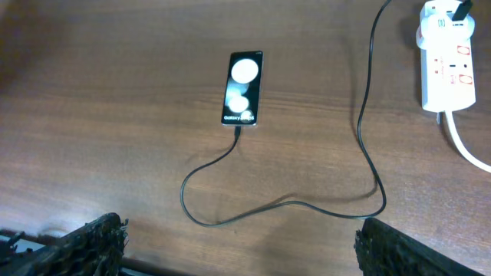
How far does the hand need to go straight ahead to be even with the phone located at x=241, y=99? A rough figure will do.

Roughly 16 in ahead of the tips.

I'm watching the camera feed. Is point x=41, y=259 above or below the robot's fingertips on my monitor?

Point x=41, y=259 appears below the robot's fingertips in the picture.

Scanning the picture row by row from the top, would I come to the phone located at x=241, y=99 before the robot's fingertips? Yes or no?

Yes.

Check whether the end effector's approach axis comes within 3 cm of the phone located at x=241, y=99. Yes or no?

No.

